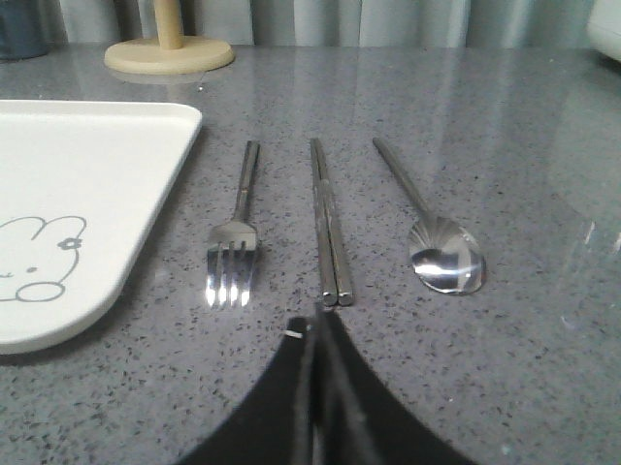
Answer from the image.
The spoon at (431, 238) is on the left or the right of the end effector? Right.
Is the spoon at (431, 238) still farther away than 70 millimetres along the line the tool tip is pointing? Yes.
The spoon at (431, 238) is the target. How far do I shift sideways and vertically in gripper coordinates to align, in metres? Right by 0.062 metres, then down by 0.028 metres.
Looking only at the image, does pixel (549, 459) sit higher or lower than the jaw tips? Lower.
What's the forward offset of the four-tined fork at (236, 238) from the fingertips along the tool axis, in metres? About 0.117 metres.
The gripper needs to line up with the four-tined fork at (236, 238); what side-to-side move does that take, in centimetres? Left by 3.9 centimetres.
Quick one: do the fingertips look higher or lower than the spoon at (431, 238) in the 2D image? Lower.
